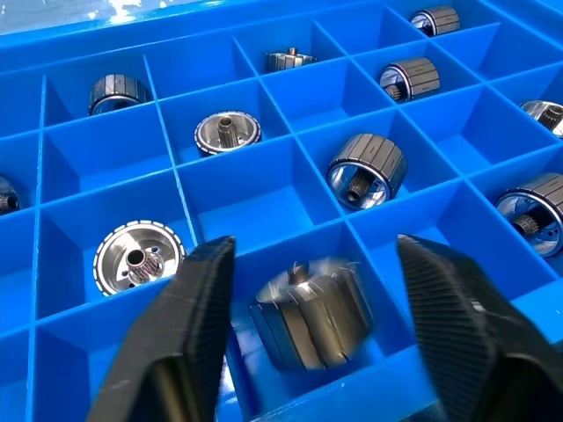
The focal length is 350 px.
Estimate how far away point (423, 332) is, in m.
0.086
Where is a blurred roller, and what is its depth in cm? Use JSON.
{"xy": [311, 321], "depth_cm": 10.0}
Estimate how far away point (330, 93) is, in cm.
20.2
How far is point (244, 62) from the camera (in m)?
0.198
